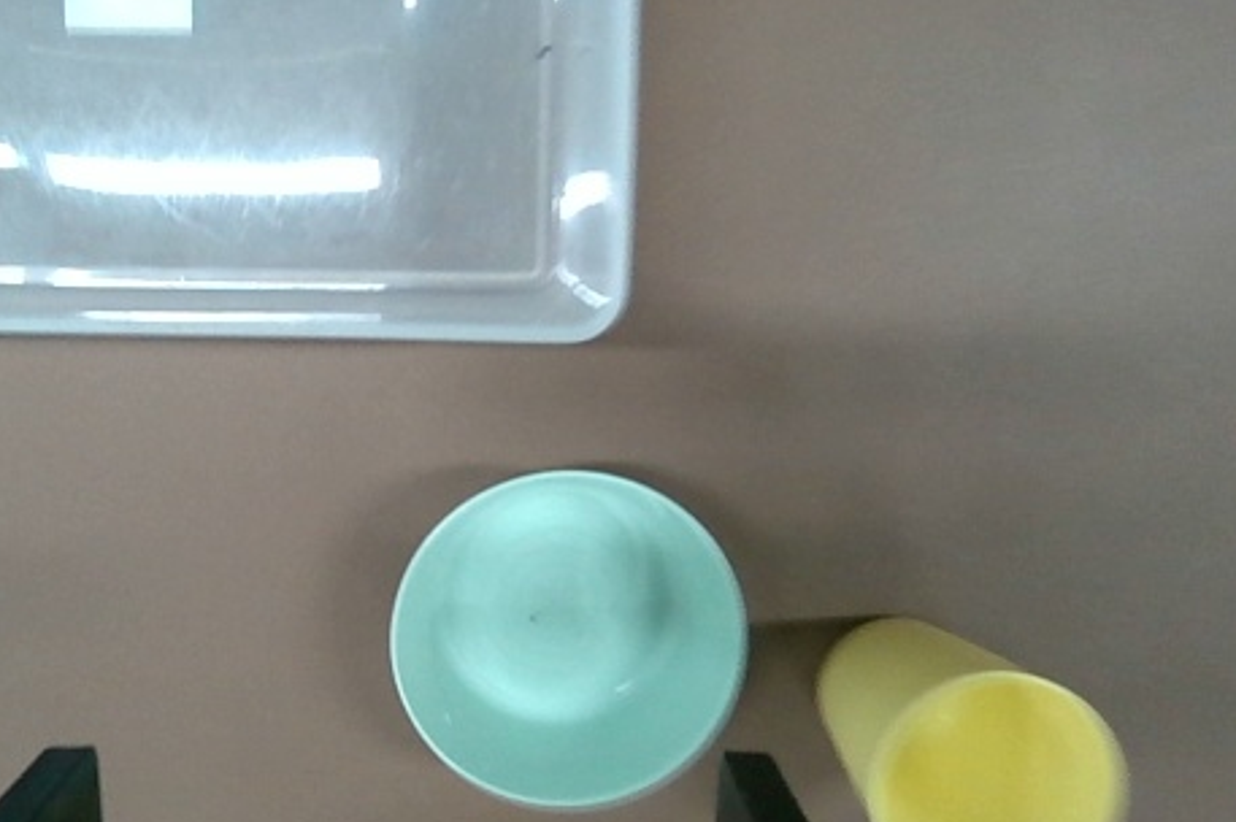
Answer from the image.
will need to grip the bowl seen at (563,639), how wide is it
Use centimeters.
approx. 12.2 centimeters
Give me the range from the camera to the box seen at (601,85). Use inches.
approx. 12.0 inches
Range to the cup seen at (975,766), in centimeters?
approx. 37.1 centimeters
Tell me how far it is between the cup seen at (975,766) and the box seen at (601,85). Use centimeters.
approx. 27.1 centimeters
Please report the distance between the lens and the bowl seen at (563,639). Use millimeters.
approx. 398 millimeters
